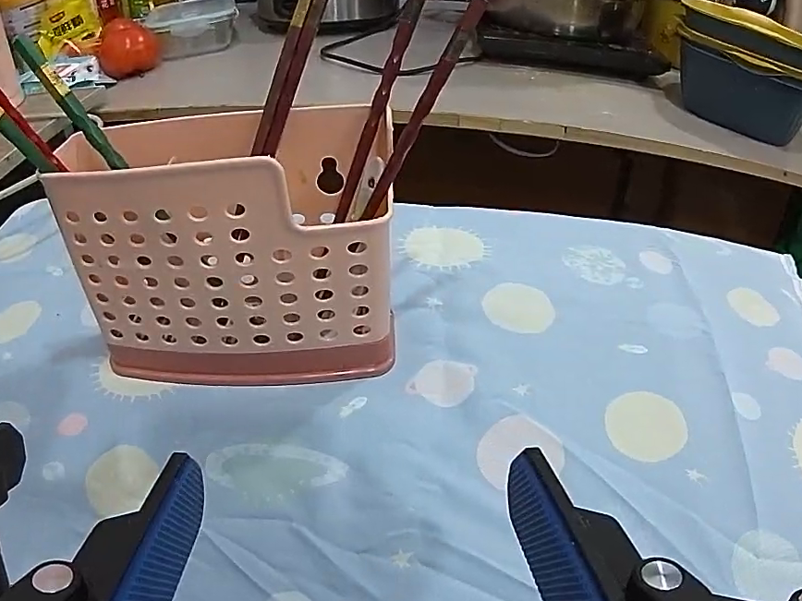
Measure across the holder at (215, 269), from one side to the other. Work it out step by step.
Real size: about 15.9 cm
Edge pixels: (208, 114), (237, 383)
Apparent size = sqrt((237 - 208)^2 + (383 - 114)^2) = 271 px
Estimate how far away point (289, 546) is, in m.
0.258
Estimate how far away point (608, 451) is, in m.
0.287
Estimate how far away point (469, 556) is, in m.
0.249
